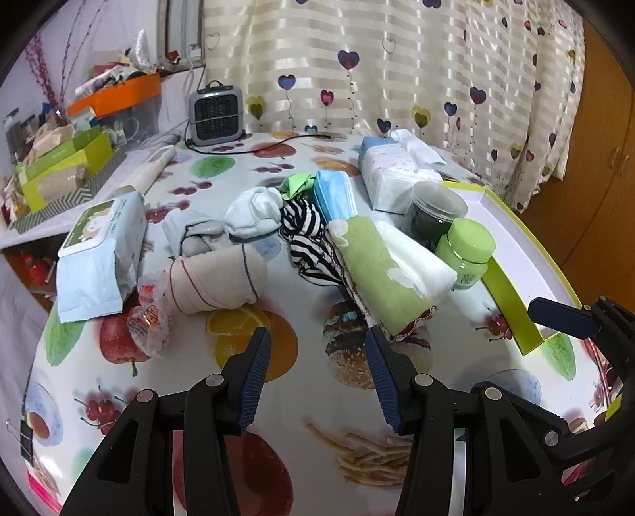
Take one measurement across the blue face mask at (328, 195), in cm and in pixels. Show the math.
Actual size ≈ 4.1 cm
Opposite edges: (315, 198), (352, 190)
Size in the image = √((352 − 315)² + (198 − 190)²) = 38 px
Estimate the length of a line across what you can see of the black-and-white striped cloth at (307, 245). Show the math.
Actual size ≈ 3.6 cm
Opposite edges: (289, 253), (326, 238)
Size in the image = √((326 − 289)² + (253 − 238)²) = 40 px
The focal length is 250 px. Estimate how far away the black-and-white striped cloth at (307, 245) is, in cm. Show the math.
Depth = focal length × actual size ÷ size in the image = 250 × 3.6 ÷ 40 = 22.5 cm
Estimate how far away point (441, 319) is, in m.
0.205
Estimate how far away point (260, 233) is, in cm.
24.0
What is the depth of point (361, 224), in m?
0.202
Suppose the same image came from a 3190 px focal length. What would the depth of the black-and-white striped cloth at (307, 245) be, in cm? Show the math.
Depth = focal length × actual size ÷ size in the image = 3190 × 3.6 ÷ 40 = 287.1 cm
